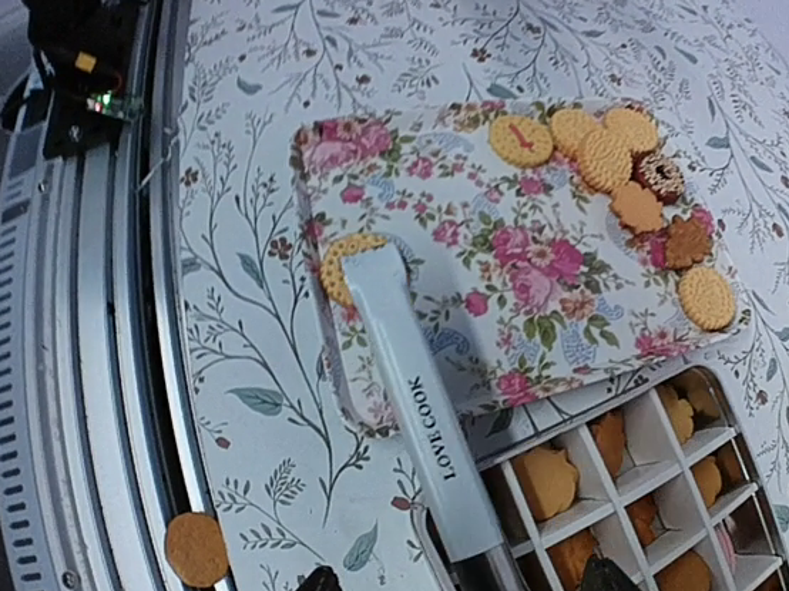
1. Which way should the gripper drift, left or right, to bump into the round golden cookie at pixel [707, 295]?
right
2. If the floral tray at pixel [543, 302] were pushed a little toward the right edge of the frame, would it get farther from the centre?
yes
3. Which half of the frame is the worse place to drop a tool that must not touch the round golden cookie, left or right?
right
